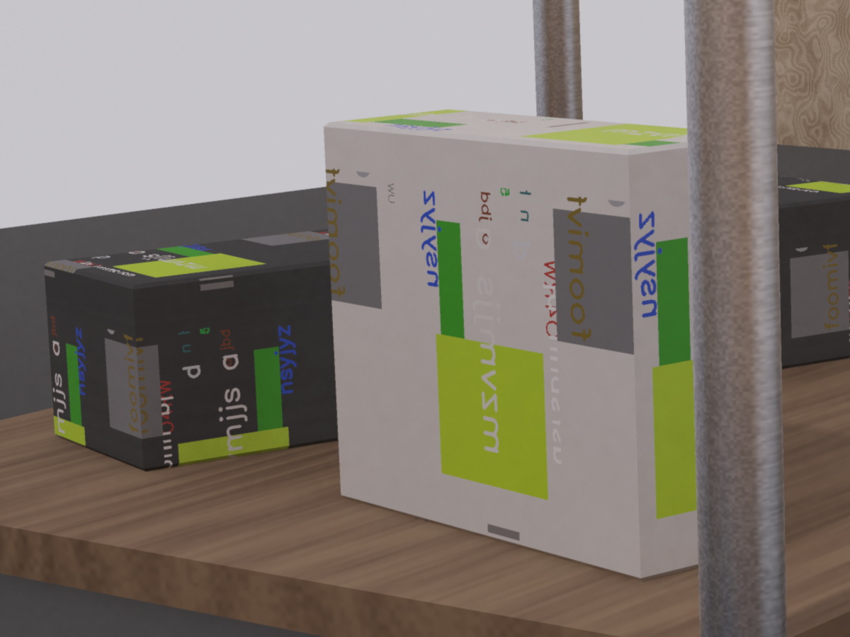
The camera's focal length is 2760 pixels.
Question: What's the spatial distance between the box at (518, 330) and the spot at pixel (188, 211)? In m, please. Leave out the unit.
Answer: 0.577

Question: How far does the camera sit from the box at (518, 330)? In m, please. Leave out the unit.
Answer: 0.465

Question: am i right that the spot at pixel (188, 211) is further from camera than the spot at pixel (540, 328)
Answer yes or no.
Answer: yes

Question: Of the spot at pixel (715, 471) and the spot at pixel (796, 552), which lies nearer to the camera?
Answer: spot at pixel (715, 471)

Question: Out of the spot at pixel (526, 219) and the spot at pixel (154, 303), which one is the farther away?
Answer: spot at pixel (154, 303)

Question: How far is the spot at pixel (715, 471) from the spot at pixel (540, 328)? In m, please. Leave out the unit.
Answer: 0.072

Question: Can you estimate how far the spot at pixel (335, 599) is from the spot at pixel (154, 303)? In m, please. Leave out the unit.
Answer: 0.107

